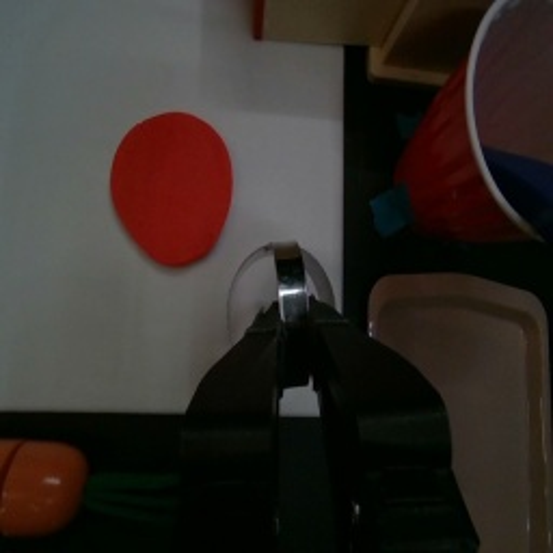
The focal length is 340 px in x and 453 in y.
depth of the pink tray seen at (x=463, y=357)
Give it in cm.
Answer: Roughly 24.0 centimetres from the viewpoint.
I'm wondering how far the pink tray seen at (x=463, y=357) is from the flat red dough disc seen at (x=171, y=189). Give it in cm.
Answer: Just about 22.0 centimetres.
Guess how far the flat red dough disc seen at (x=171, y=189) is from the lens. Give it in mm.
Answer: About 218 millimetres from the camera.
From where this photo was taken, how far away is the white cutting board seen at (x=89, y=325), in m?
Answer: The depth is 0.213 metres.
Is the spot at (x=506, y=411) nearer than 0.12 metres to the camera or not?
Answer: No.
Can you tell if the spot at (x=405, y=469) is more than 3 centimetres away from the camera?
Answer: Yes.
